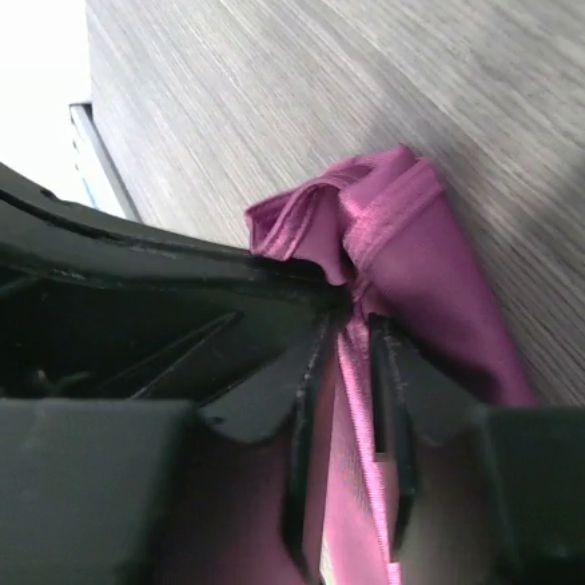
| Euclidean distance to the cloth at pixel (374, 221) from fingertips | 4.2 centimeters |
